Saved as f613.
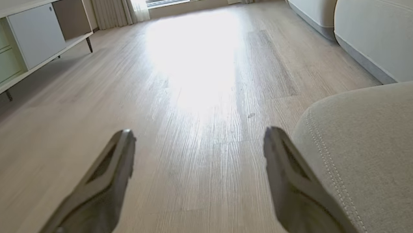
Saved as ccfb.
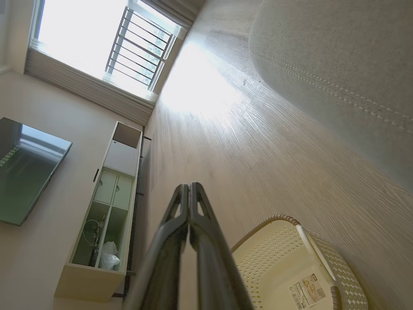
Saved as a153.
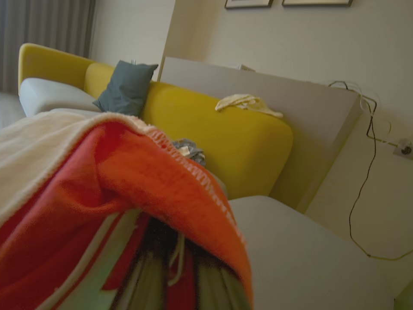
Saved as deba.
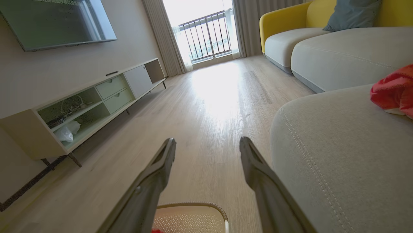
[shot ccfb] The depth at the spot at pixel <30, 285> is 4 feet.
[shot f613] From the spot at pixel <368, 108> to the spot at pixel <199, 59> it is 5 feet.
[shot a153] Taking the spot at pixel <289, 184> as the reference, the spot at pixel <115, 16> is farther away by 4 feet.
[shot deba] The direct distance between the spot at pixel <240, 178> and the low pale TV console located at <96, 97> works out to 4 feet.
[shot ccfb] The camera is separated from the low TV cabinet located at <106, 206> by 5 feet.
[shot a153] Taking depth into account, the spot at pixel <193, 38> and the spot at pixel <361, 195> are 5 feet apart.
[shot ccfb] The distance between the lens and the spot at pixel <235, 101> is 4 feet.
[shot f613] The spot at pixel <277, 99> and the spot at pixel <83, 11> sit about 6 feet from each other.
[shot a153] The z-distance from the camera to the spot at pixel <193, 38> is 6 feet.
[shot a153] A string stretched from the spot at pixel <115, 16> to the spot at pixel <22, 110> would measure 5 feet.
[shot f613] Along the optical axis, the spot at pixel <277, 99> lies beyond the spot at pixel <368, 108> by 3 feet.
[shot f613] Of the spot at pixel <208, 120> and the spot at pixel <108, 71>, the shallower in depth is the spot at pixel <208, 120>.
